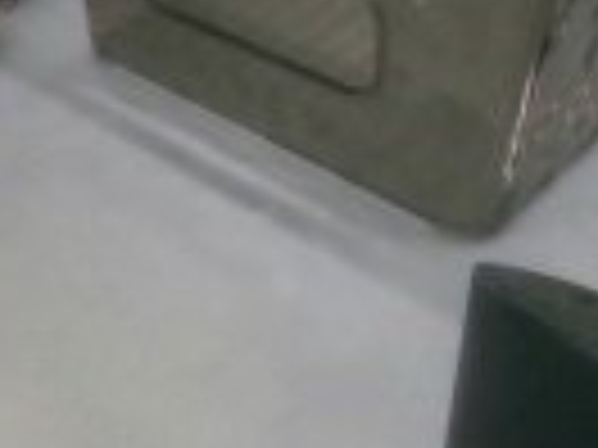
Operator: How much distance separates the camera from the spot at (101,101)?
Robot: Somewhere near 12.4 in.
Operator: The tabletop @ (97,391) and the spot at (455,233): how much farther off is the second one?
Robot: 1.7 in.
Operator: How far into the scene is the spot at (24,160), counting from the camera?
Robot: 11.4 in from the camera.
Operator: How far away does the spot at (337,255) sit from the point where this was shot?
Robot: 10.5 in or so.
Operator: How far is the spot at (2,52) from where the picture was taken?
Robot: Around 13.1 in.
Operator: What's the camera's distance to the spot at (455,305)?
Robot: It's roughly 10.1 in from the lens.
